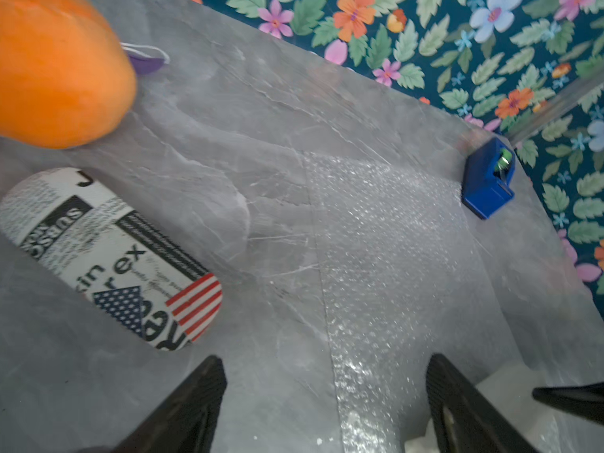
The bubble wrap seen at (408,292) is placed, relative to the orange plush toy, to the right in this shot.
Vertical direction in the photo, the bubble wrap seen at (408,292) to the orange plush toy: up.
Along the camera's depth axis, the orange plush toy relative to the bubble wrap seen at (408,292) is closer.
